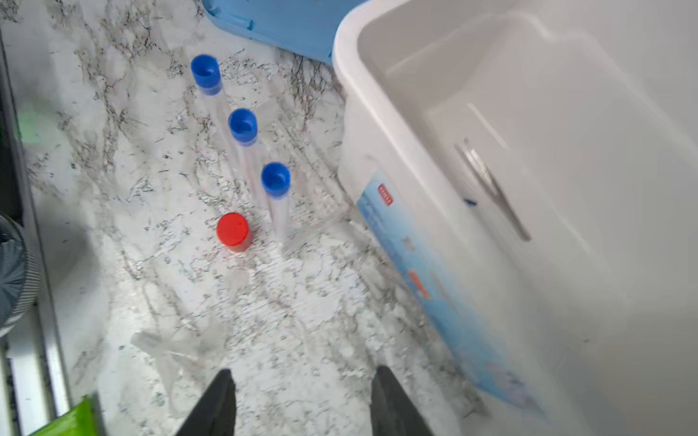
1. How much distance separates the camera from the spot at pixel 271,81 (centimeters)? Digits only.
35.9
2. The red-capped vial at pixel 233,229 — depth (centimeters)? Digits only. (Use 'skip' if it's out of view.)
27.1
